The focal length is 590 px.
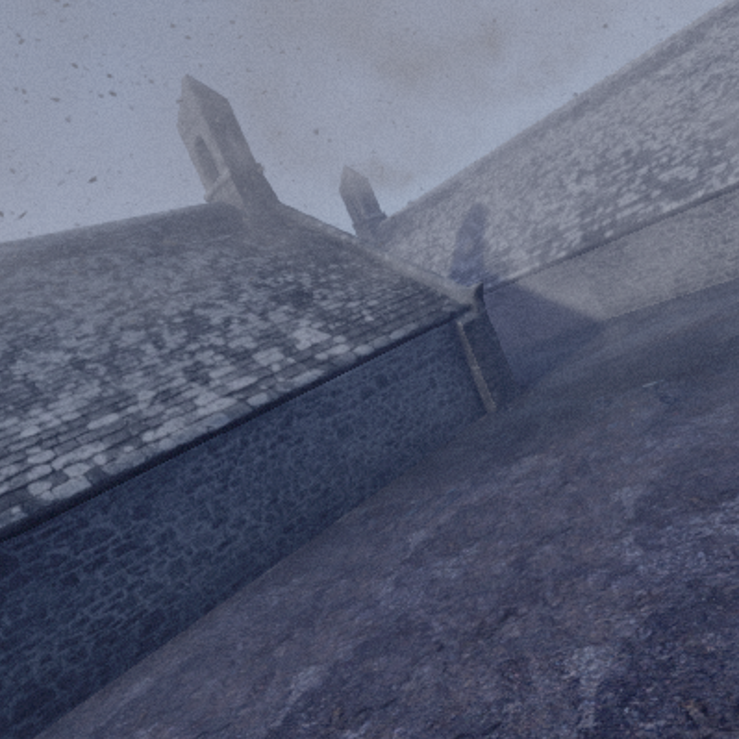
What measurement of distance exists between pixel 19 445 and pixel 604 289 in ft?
65.9

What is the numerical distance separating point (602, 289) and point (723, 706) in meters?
20.7

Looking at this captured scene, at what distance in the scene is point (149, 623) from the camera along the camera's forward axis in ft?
31.5

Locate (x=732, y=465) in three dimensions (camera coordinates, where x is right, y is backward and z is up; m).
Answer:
(4.53, -7.20, -1.22)

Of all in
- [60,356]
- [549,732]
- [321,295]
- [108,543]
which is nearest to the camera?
[549,732]

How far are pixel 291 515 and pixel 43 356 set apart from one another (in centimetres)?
586

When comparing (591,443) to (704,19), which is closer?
(591,443)

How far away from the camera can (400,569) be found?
847 centimetres

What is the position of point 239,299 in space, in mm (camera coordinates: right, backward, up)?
(-3194, -14928, 1690)

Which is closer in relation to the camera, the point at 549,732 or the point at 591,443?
the point at 549,732

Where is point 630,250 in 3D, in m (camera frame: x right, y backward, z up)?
(9.51, -21.65, 4.24)

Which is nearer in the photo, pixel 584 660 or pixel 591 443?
pixel 584 660

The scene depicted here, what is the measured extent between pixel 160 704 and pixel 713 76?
25.5 m

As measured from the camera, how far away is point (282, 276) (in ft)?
53.2

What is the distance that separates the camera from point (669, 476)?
301 inches

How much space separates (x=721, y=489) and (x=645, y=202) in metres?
17.2

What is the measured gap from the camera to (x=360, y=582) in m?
8.65

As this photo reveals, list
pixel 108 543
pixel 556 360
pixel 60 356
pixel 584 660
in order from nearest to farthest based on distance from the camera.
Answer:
pixel 584 660 < pixel 108 543 < pixel 60 356 < pixel 556 360

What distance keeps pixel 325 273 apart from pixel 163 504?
8.54m

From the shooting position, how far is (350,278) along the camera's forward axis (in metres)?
16.7

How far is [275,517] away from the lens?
11.4 m

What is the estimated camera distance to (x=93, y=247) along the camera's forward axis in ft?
53.5

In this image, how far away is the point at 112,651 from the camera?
30.1 ft
